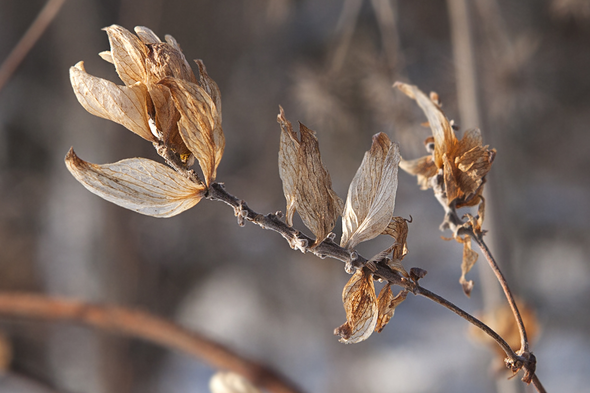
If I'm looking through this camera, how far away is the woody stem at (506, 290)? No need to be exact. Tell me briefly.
6 in from the camera.

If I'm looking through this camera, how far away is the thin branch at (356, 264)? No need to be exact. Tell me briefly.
6 in from the camera.

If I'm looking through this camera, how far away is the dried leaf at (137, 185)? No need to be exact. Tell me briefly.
6 in from the camera.

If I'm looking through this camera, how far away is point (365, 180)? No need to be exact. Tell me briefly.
6 in from the camera.

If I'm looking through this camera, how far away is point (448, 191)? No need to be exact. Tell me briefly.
7 in from the camera.

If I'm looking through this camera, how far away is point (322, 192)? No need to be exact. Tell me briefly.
6 in from the camera.

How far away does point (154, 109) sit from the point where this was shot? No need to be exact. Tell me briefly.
Approximately 6 in.

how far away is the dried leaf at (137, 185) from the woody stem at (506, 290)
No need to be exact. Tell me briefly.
Roughly 3 in in a straight line.

